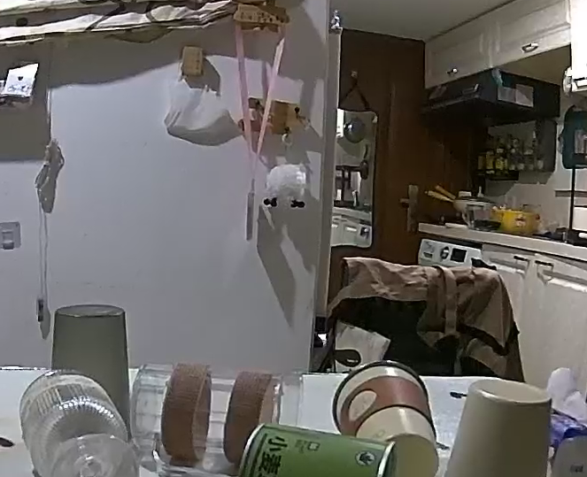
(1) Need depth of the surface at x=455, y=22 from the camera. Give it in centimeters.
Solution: 317 cm
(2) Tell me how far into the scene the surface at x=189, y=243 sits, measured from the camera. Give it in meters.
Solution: 1.34 m
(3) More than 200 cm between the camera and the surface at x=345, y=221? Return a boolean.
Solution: true
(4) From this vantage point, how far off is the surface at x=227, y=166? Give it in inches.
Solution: 53 in
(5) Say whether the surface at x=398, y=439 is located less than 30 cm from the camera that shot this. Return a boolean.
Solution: false
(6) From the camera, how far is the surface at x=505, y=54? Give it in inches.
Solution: 109 in
